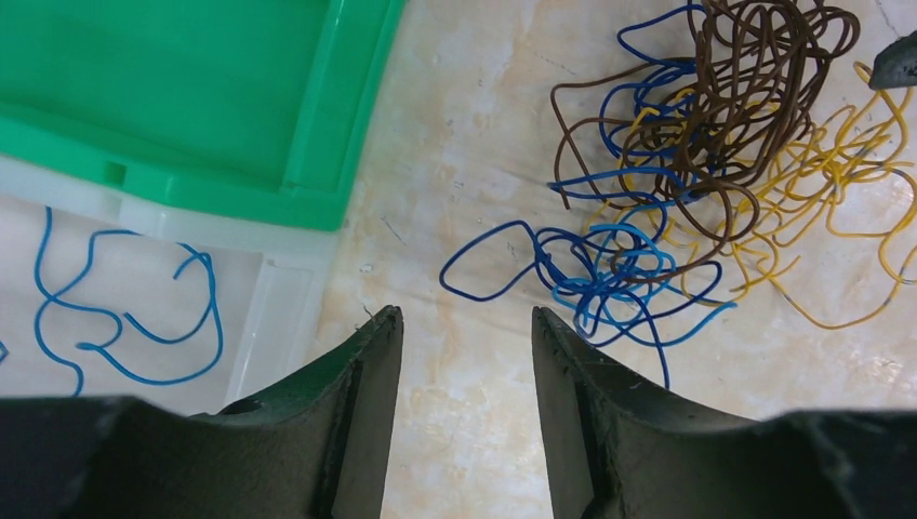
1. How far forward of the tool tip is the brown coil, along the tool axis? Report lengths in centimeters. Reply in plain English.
The forward offset of the brown coil from the gripper's fingertips along the approach axis is 9.4 cm.
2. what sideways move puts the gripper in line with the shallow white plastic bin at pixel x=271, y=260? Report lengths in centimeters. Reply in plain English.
Compared with the fingertips, the shallow white plastic bin sits off to the side by 7.2 cm left.
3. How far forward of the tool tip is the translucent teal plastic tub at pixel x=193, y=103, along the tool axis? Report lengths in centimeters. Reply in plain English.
For the fingertips to be even with the translucent teal plastic tub, the arm must advance 10.5 cm.
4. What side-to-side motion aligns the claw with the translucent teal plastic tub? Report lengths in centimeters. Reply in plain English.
The side offset from the fingertips to the translucent teal plastic tub works out to 12.2 cm left.
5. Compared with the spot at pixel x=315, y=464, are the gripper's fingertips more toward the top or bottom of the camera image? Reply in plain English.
The gripper's fingertips are nearer the top of the camera image than the spot at pixel x=315, y=464.
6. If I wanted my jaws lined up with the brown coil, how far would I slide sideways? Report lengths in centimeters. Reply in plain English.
Lining my fingers up with the brown coil takes a sideways move of 11.8 cm right.
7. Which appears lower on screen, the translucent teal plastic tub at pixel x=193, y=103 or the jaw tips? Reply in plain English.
In the picture, the jaw tips appear lower than the translucent teal plastic tub at pixel x=193, y=103.
